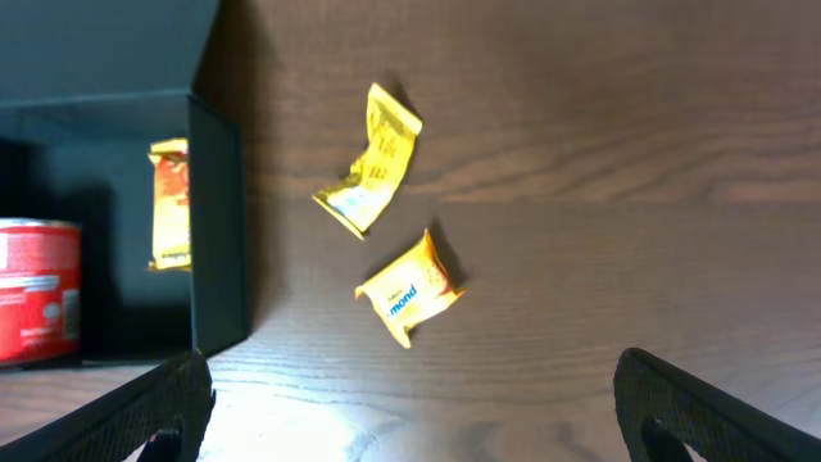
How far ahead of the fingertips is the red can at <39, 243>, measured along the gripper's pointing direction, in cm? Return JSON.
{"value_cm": 19.3}

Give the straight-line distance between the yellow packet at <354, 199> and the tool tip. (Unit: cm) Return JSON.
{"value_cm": 23.2}

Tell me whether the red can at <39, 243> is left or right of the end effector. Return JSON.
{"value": "left"}

